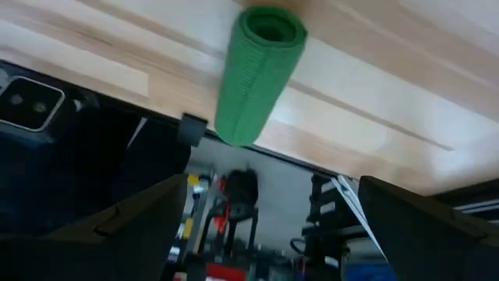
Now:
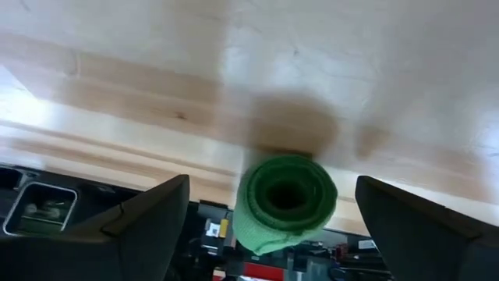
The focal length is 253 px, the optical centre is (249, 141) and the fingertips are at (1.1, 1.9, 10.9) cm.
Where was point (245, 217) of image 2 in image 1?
[239, 41]
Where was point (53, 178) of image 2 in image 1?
[39, 76]
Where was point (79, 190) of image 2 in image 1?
[66, 91]
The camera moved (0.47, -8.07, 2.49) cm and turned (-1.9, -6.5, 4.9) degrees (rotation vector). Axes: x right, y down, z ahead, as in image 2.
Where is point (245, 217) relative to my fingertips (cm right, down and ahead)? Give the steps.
Same point in image 1: (239, 41)
Lens distortion: small
Without the rotation = (239, 41) rotated by (1.9, 6.5, -4.9) degrees = (259, 31)
Shift in y = 31 − 217 = -186 px
Pixels from centre = 31 − 141 = -110 px
Depth = (focal length × move down − pixels from centre × move ahead) ÷ shift = (253 × (-8.07) − (-110) × 2.49) ÷ (-186) = (-2041.71 − (-273.9)) ÷ (-186) = -1767.81 ÷ (-186) = 9.5 cm
Right of the camera = (x − centre x) × depth ÷ focal length = (245 − 249) × 9.5 ÷ 253 = -0.2 cm
Down from the camera = (y − centre y) × depth ÷ focal length = (217 − 141) × 9.5 ÷ 253 = 2.9 cm
Offset = (right, down, depth) − fingertips = (-0.2, 2.9, 9.5) − (1.1, 1.9, 10.9) = (-1.3, 1.0, -1.4) cm
Between the fingers? yes
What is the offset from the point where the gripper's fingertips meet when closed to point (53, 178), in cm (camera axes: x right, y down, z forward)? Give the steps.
Same point in image 1: (39, 76)
Lens distortion: small
Without the rotation = (39, 76) rotated by (1.9, 6.5, -4.9) degrees = (78, 88)
Shift in y = 88 − 178 = -90 px
Pixels from centre = 88 − 141 = -53 px
Depth = (focal length × move down − pixels from centre × move ahead) ÷ shift = (253 × (-8.07) − (-53) × 2.49) ÷ (-90) = (-2041.71 − (-131.97)) ÷ (-90) = -1909.74 ÷ (-90) = 21.2 cm
Right of the camera ≈ -16.6 cm
Down from the camera ≈ 3.1 cm
Offset = (right, down, depth) − fingertips = (-16.6, 3.1, 21.2) − (1.1, 1.9, 10.9) = (-17.7, 1.2, 10.3) cm
Between the fingers? no
